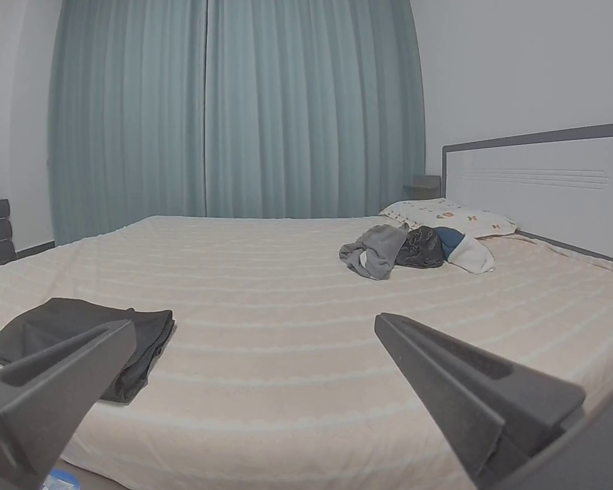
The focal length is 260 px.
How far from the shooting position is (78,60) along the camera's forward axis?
1.41 metres

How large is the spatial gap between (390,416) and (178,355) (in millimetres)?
321

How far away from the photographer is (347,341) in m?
0.48

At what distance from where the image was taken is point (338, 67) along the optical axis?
1.68 metres

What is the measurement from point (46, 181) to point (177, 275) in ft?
7.62

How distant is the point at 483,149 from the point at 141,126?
2327 mm

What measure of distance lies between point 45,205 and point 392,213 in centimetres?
291.6

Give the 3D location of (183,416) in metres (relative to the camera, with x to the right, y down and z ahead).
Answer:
(-0.139, 0.220, 0.283)

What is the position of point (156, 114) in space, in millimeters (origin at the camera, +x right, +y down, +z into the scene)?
(-1130, -983, 1632)

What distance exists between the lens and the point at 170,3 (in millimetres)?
1383

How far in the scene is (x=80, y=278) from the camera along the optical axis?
1.870ft

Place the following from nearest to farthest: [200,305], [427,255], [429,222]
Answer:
[200,305] → [427,255] → [429,222]

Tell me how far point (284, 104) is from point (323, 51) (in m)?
0.52

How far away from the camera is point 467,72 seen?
4.190 feet

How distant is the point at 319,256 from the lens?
935 millimetres

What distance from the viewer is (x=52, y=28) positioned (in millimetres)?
1188

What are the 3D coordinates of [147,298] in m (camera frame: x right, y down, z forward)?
(-0.363, 0.141, 0.551)

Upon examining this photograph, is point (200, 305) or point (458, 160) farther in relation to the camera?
point (458, 160)

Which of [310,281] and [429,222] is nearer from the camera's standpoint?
[310,281]

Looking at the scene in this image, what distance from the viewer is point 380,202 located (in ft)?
6.61

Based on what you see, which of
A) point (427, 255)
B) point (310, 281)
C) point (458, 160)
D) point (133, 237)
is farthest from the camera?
point (458, 160)

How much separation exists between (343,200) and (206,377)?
1.73m

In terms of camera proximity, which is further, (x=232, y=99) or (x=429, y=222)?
(x=232, y=99)
